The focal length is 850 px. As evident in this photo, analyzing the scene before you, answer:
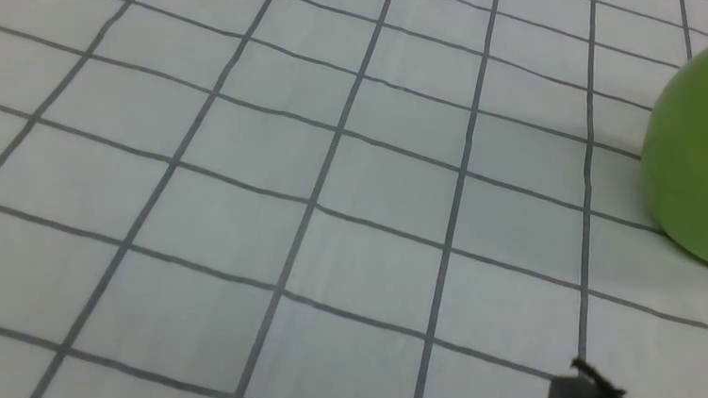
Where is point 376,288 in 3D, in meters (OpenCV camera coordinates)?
(0.007, 0.028, 0.267)

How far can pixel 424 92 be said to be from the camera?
344 millimetres

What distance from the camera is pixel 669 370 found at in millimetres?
269

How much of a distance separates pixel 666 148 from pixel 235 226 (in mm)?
149

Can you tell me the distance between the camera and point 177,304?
0.810 ft

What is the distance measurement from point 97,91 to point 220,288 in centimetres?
9.6

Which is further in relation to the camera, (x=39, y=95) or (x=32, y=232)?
(x=39, y=95)

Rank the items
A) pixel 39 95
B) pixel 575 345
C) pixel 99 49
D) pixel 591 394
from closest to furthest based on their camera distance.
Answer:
pixel 591 394
pixel 575 345
pixel 39 95
pixel 99 49

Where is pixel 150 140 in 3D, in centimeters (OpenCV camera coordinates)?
(-7.0, -2.0, 29.2)

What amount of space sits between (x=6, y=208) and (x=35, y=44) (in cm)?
8.2

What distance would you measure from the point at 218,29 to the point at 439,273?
14.1 cm

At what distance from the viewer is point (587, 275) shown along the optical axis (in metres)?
0.291

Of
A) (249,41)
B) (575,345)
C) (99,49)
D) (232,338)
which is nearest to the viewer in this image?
(232,338)

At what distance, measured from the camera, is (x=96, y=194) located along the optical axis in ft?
0.883

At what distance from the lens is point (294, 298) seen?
0.844 ft

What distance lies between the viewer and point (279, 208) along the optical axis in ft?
0.926

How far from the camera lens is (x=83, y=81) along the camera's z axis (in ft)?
1.000

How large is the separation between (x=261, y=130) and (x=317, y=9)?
0.283 ft

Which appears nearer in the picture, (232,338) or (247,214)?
(232,338)

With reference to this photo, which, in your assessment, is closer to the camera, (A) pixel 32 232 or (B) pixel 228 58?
(A) pixel 32 232

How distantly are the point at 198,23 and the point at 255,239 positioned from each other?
11.5 cm

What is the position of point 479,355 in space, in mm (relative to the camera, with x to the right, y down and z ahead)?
(38, 47, 257)

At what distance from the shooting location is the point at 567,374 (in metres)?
0.259
